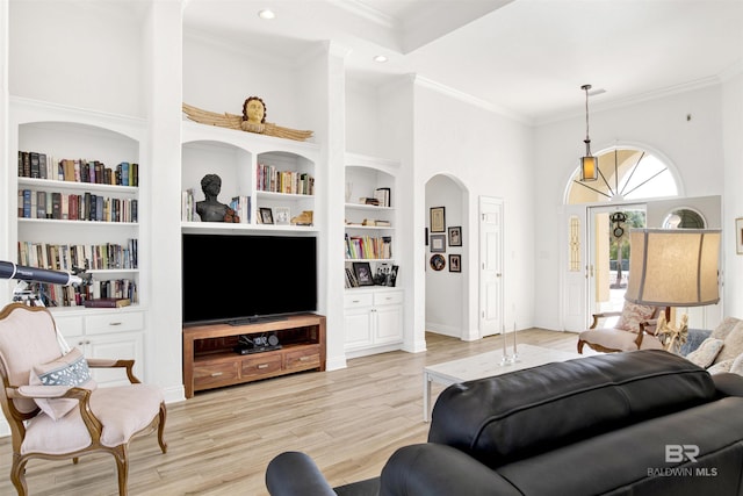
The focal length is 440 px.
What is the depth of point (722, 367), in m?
2.252
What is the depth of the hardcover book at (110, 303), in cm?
358.4
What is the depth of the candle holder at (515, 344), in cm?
357.4
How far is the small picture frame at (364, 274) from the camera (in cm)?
560.9
